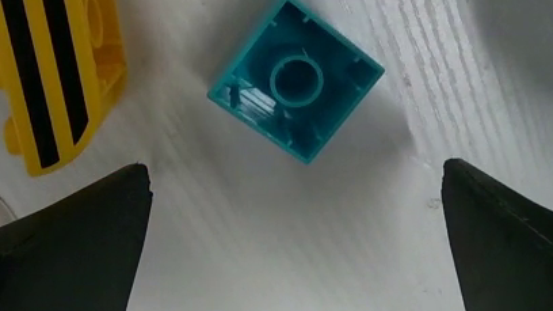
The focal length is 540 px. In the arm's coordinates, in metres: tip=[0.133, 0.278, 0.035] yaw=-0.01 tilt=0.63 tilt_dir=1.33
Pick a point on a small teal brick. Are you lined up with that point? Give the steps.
Small teal brick: pixel (298, 79)
Going straight down, the gripper lands at: (290, 157)
Offset right in the picture ≈ 0.001 m
Offset up in the picture ≈ 0.028 m
Picture right, in the arm's axes = (cos(yaw), sin(yaw)) = (cos(-0.01), sin(-0.01)) = (1.000, -0.010)
Picture up, in the arm's axes = (-sin(yaw), cos(yaw)) = (0.010, 1.000)
Move = offset right * picture right + offset up * picture up = 0.001 * (1.000, -0.010) + 0.028 * (0.010, 1.000) = (0.001, 0.028) m
Goal = tip + move = (0.133, 0.278) + (0.001, 0.028) = (0.134, 0.306) m
Length of the move = sqrt(0.001^2 + 0.028^2) = 0.028 m
Lined up (within 0.02 m)? 0.028 >= 0.02, so no
